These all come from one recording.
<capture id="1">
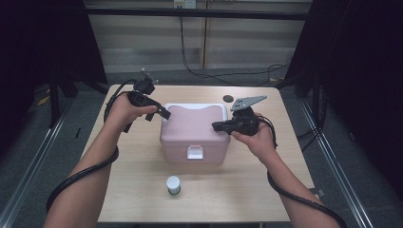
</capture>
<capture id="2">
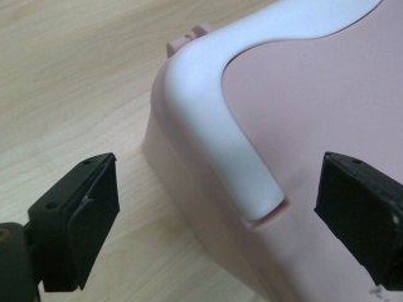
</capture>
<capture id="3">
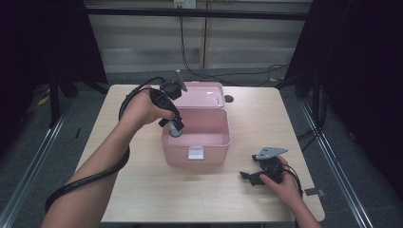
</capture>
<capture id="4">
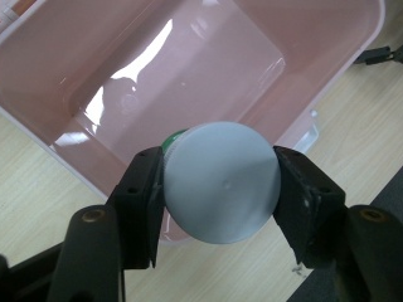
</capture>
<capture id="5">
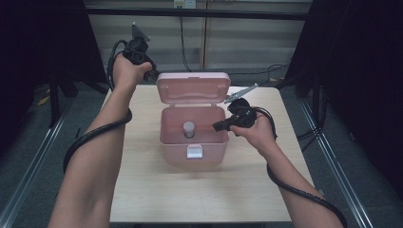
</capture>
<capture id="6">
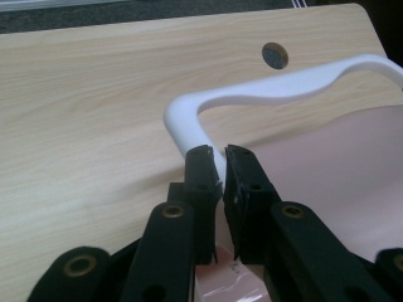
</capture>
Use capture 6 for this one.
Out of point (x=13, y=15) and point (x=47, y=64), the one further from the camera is point (x=13, y=15).
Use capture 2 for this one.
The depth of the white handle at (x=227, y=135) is 11.3 cm.
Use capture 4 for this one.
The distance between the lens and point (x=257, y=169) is 9.2 cm.
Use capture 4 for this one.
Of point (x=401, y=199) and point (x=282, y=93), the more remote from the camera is point (x=401, y=199).
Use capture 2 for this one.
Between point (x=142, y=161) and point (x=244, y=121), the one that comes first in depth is point (x=244, y=121).
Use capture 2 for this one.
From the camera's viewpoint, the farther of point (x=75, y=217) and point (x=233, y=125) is point (x=233, y=125).
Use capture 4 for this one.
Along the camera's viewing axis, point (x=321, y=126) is 32.2 cm out.
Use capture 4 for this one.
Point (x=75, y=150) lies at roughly 18.3 cm from the camera.
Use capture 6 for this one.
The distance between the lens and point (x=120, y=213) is 32.3 cm.
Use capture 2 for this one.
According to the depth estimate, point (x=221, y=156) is 11.3 cm from the camera.
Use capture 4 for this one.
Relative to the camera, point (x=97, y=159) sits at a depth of 21.9 cm.
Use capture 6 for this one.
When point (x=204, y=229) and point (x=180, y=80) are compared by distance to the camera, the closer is point (x=204, y=229).
